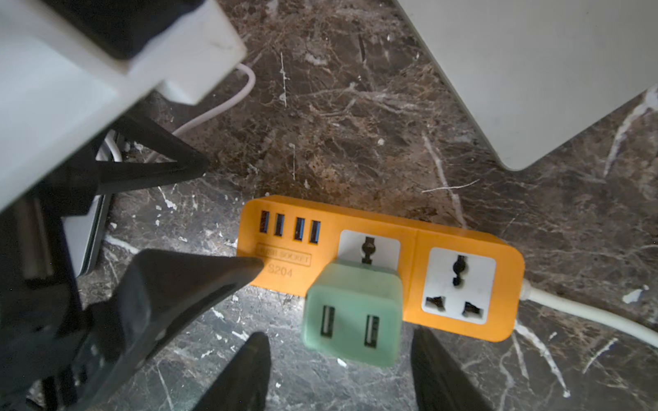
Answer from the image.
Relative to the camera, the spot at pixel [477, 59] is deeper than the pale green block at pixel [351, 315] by 3.9 cm.
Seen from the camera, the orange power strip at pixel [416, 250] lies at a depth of 15.1 cm.
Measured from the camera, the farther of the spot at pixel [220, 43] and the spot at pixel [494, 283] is the spot at pixel [494, 283].
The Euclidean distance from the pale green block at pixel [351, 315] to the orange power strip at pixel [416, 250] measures 5.7 cm.
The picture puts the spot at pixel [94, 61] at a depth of 6.7 cm.
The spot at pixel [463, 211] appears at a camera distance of 17.3 cm.
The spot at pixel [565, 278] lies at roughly 16.5 cm from the camera.
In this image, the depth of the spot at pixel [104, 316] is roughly 9.8 cm.
